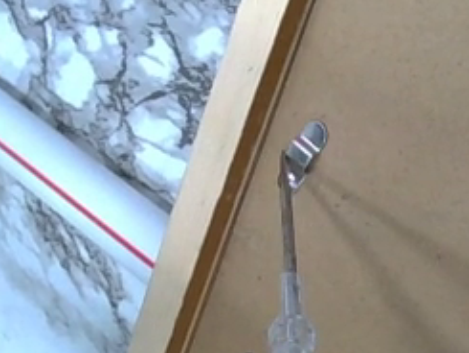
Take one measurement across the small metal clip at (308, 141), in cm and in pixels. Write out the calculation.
Actual size ≈ 1.8 cm
Edges: (287, 177), (321, 121)
Size in the image = √((321 − 287)² + (177 − 121)²) = 66 px
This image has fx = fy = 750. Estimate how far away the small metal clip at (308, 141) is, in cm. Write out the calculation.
Depth = focal length × actual size ÷ size in the image = 750 × 1.8 ÷ 66 = 20.5 cm
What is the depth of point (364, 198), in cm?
19.8
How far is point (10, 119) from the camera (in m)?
0.292
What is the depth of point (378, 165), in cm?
19.4
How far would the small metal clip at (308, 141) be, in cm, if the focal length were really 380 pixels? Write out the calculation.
Depth = focal length × actual size ÷ size in the image = 380 × 1.8 ÷ 66 = 10.4 cm
